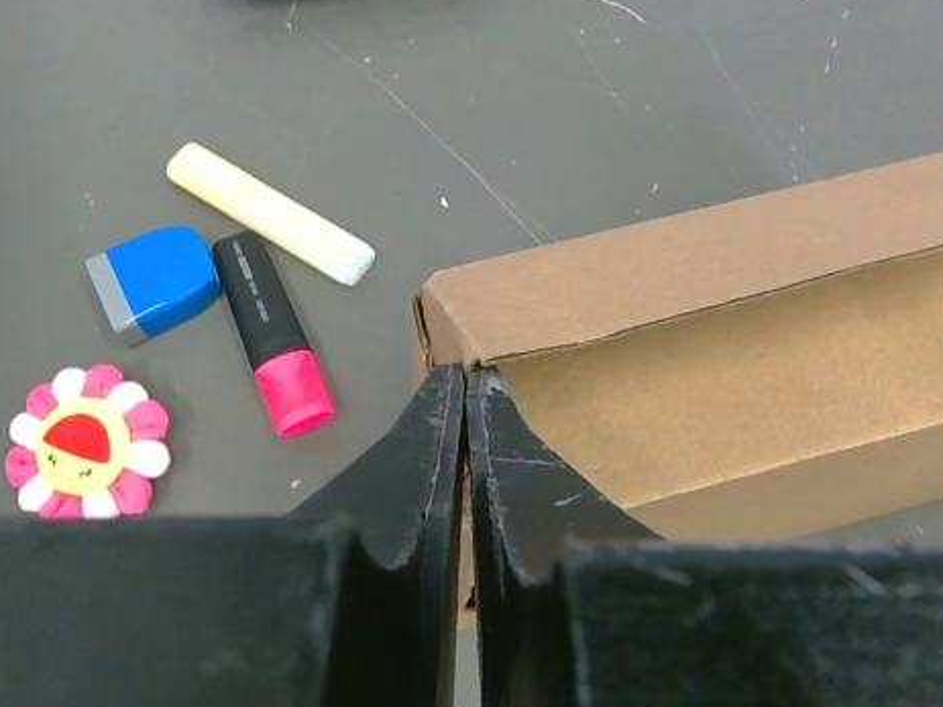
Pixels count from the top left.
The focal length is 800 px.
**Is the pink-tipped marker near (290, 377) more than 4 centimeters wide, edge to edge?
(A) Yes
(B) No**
B

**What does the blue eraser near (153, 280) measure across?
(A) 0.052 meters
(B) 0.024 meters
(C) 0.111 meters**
A

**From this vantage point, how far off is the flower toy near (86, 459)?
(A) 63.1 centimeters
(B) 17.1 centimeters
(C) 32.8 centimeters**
C

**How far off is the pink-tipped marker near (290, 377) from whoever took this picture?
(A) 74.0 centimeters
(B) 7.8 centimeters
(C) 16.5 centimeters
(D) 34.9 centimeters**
D

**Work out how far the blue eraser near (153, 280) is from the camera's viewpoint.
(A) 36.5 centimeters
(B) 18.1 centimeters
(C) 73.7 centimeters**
A

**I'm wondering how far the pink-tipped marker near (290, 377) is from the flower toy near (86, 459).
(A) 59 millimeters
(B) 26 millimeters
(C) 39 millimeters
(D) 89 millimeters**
D

